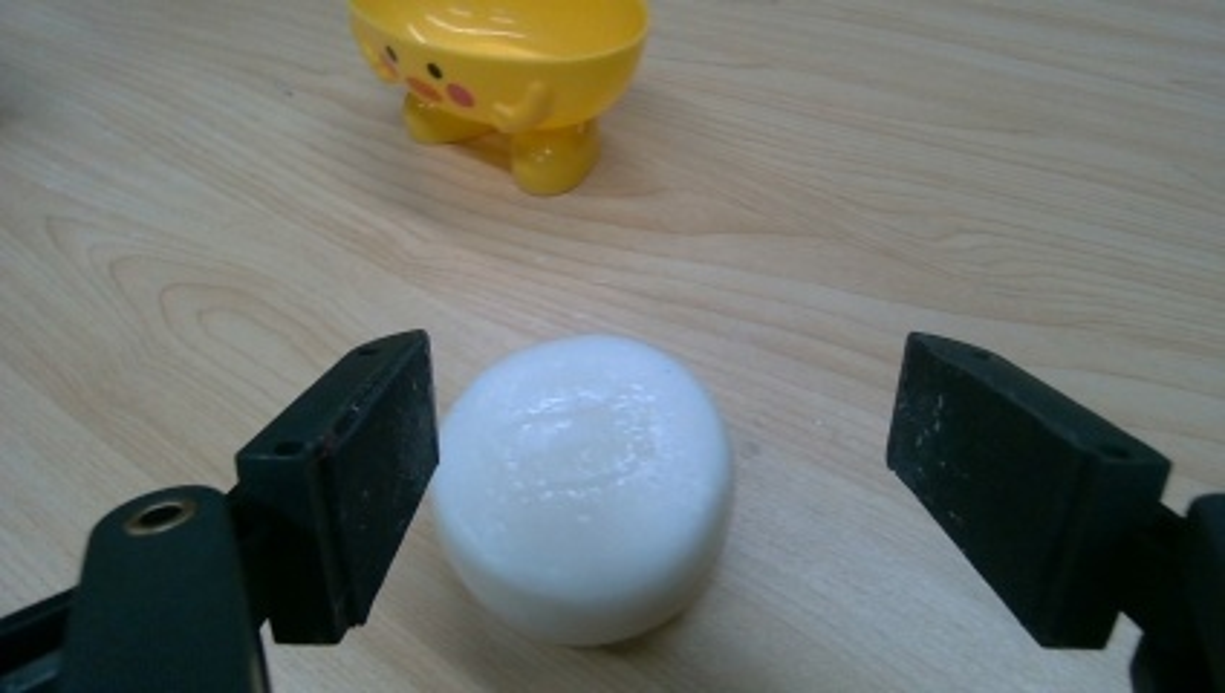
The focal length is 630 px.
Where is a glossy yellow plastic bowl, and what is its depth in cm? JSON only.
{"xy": [515, 67], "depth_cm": 19.1}
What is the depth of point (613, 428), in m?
0.131
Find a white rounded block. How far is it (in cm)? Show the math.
Location: (585, 474)
Opposite edges: (582, 339), (582, 645)
Span in pixels = 645 - 339 = 306 px
True span: about 6.5 cm
Distance from the camera = focal length * true span / span in pixels = 630 * 6.5 / 306 = 13.4 cm
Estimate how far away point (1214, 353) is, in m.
0.178
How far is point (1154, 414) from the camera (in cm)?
16.8
